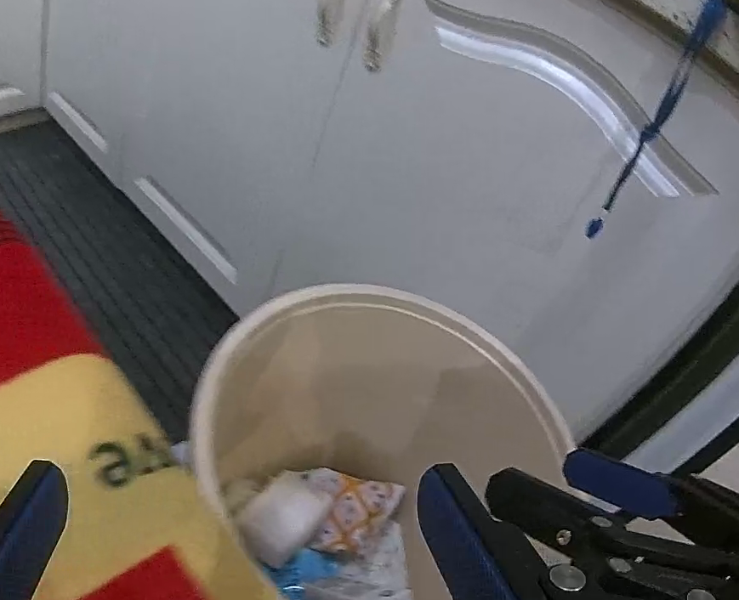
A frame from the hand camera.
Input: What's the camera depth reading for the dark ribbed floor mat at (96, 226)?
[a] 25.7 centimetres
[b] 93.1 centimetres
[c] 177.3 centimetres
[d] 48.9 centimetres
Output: b
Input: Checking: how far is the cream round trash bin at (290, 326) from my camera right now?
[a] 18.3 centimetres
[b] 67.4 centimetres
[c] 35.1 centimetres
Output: c
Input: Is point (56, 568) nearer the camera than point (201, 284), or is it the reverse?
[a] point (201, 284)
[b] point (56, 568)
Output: b
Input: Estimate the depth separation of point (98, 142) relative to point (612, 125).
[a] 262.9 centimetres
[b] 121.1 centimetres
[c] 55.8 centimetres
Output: c
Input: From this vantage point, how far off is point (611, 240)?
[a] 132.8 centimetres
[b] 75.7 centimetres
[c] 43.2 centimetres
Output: c
